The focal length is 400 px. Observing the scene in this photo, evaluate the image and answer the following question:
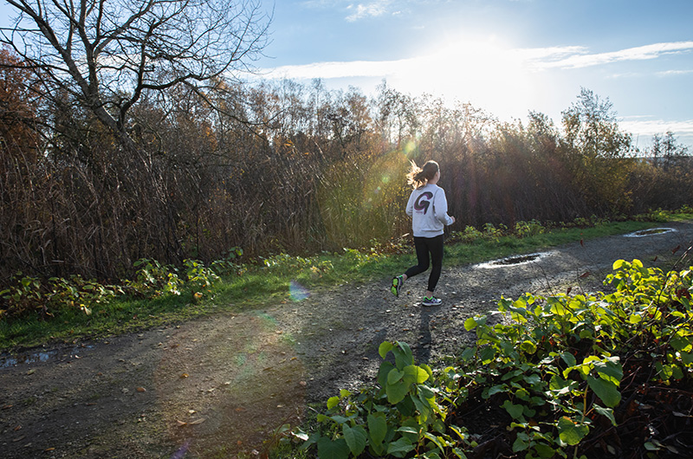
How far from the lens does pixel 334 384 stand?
3.52 metres

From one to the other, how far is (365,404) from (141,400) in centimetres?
208

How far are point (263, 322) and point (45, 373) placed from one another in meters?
2.28

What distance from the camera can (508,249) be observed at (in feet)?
34.9

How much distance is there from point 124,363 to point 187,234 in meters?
4.39

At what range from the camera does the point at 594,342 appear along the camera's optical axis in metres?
2.71

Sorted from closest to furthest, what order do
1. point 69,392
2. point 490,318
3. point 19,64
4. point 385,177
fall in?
point 69,392, point 490,318, point 19,64, point 385,177

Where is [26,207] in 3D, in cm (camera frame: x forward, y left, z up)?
(600, 475, 33)

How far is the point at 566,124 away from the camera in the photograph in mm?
17969

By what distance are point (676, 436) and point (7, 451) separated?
414 cm

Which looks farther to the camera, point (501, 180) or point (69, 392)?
point (501, 180)

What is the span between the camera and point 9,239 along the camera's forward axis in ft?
19.4

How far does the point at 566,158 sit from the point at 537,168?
157 centimetres

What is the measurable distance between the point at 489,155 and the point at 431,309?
43.2 feet

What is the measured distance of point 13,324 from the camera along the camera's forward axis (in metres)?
5.10

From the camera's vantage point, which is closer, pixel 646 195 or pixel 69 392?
pixel 69 392

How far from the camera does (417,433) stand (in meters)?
2.03

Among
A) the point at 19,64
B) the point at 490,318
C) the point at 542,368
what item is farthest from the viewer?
the point at 19,64

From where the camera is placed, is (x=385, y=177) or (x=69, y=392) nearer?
(x=69, y=392)

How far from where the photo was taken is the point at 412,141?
1600 centimetres

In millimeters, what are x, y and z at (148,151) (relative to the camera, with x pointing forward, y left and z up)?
(8805, 4313, 1708)

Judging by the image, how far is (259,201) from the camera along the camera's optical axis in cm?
949

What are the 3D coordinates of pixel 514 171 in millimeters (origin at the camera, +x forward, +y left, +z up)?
(17016, -7058, 2462)
